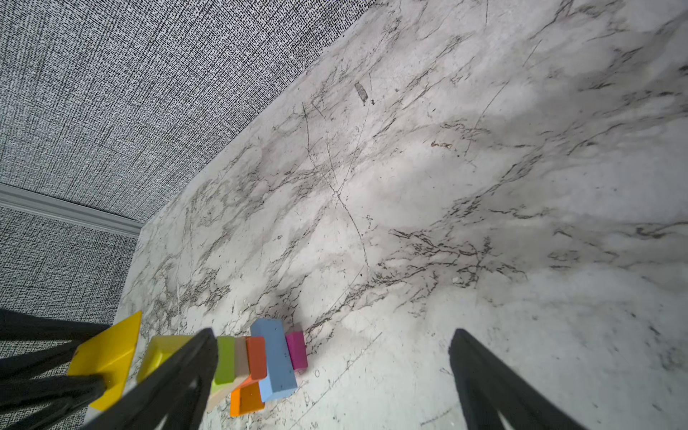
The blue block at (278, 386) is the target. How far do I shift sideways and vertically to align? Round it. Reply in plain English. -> Jog 4 cm to the left and 12 cm down.
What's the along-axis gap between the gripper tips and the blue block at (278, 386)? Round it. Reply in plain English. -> The blue block at (278, 386) is 5 cm ahead.
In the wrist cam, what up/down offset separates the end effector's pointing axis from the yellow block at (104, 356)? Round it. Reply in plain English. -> Approximately 5 cm down.
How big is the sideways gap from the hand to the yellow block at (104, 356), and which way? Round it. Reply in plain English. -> For the yellow block at (104, 356): 14 cm to the left.
